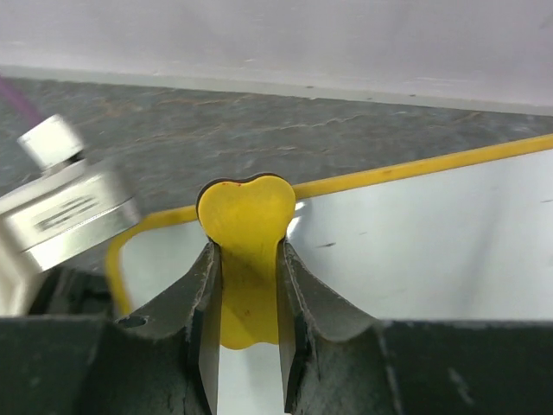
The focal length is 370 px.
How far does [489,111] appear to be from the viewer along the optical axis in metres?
0.379

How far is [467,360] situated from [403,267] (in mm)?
138

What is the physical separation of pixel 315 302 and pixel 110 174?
0.274ft

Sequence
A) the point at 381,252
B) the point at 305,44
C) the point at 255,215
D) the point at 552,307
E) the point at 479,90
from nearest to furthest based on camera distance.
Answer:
the point at 255,215
the point at 381,252
the point at 552,307
the point at 305,44
the point at 479,90

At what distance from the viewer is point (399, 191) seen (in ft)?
0.526

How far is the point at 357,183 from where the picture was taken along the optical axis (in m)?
0.158

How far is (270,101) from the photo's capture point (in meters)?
0.378

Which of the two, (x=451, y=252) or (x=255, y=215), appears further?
(x=451, y=252)

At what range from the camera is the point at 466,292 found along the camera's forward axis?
174 mm

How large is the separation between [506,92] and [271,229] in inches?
14.14

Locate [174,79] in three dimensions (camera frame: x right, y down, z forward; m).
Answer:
(-0.107, -0.134, 0.387)

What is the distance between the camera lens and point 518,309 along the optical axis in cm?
18.2

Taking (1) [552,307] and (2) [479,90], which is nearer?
(1) [552,307]

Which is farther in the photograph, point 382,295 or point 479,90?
point 479,90

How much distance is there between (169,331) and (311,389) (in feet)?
0.091

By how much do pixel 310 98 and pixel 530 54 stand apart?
0.199m

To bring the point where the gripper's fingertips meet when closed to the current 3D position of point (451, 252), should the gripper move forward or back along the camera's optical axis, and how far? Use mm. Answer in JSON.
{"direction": "forward", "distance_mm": 19}

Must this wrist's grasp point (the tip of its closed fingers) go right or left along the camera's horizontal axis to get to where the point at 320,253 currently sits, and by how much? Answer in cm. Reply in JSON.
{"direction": "right", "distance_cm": 2.8}

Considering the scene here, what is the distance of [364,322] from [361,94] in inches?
13.59

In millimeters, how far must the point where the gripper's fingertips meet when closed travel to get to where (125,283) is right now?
55

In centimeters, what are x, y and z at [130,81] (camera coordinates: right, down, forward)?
(-15.5, -13.3, 38.5)

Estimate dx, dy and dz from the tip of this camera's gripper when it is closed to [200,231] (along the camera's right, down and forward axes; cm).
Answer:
(-2.2, -0.7, 0.7)

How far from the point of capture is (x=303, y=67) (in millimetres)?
381

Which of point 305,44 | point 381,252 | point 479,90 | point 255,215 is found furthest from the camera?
point 479,90

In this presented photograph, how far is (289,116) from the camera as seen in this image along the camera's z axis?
370mm

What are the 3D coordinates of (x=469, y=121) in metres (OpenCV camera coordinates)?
(0.187, -0.084, 0.373)

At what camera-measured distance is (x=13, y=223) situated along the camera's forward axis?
0.117 m
